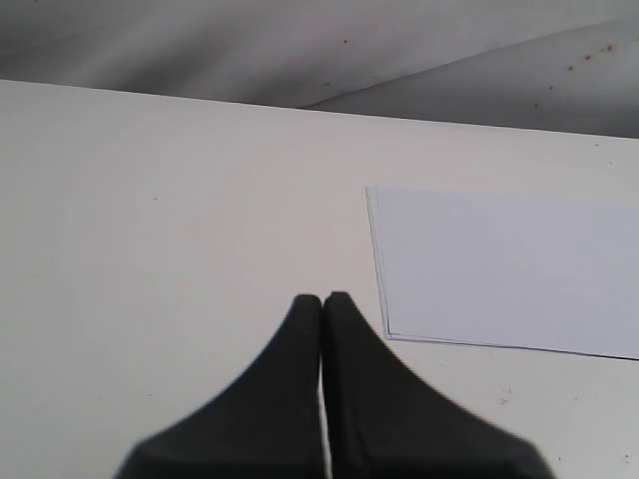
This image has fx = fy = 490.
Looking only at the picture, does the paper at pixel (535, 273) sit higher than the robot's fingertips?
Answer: Yes.
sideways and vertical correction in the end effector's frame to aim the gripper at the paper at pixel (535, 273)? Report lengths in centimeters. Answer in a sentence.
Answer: You'd move 18.3 cm to the right and 12.1 cm down.
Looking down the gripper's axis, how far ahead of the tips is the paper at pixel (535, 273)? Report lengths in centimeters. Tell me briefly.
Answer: Approximately 27.7 cm.
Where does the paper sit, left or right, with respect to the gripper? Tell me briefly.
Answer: Right, I think.
